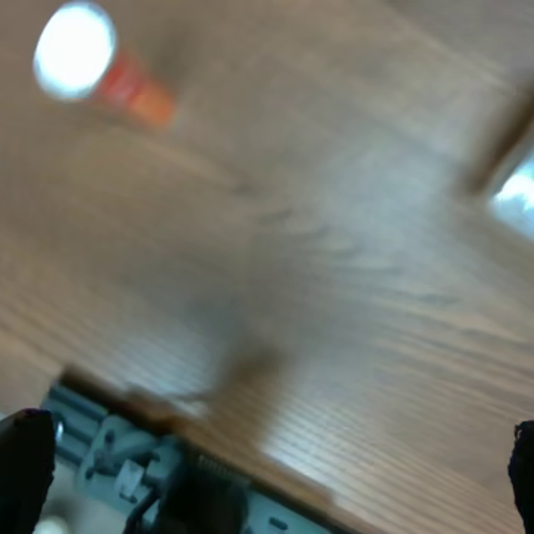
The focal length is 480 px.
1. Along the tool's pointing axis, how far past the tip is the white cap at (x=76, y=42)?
17.1cm.
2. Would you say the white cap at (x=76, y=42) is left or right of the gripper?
I'd say left.
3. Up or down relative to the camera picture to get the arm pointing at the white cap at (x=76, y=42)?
Up.
